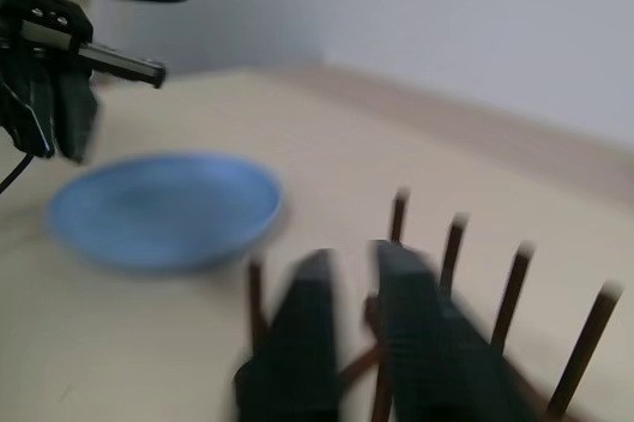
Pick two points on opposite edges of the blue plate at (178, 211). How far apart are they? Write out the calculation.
Real span ~ 18.7 cm
Edges: (48, 218), (279, 207)
Span in the image = sqrt((279 - 48)**2 + (218 - 207)**2) = 231 px
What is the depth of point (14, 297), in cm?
31.9
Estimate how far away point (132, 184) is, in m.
0.45
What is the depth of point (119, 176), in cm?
43.9
